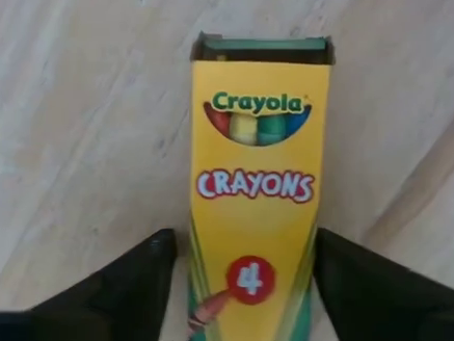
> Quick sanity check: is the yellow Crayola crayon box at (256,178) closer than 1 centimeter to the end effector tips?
No
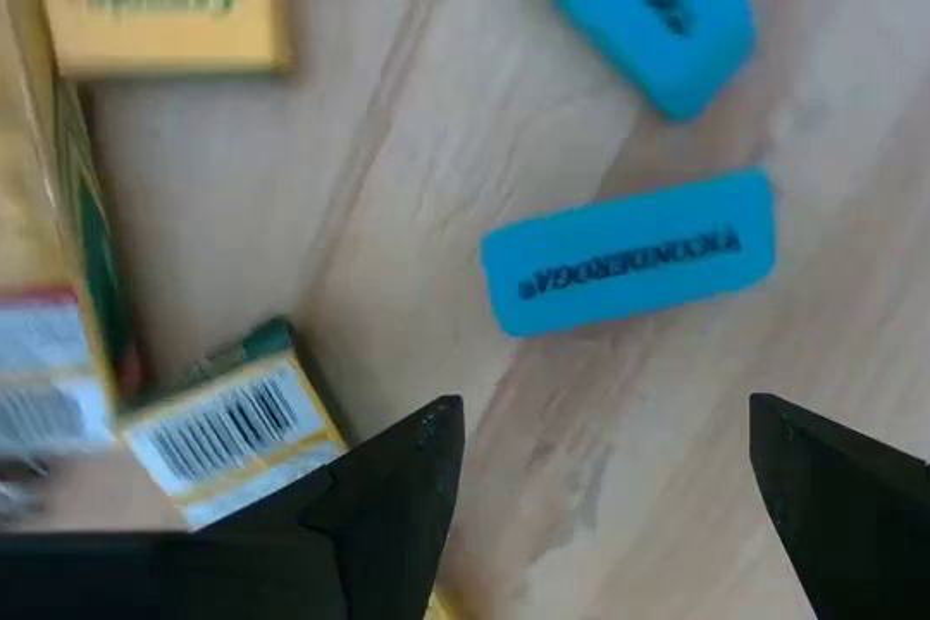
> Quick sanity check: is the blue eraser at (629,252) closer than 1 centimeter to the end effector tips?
No
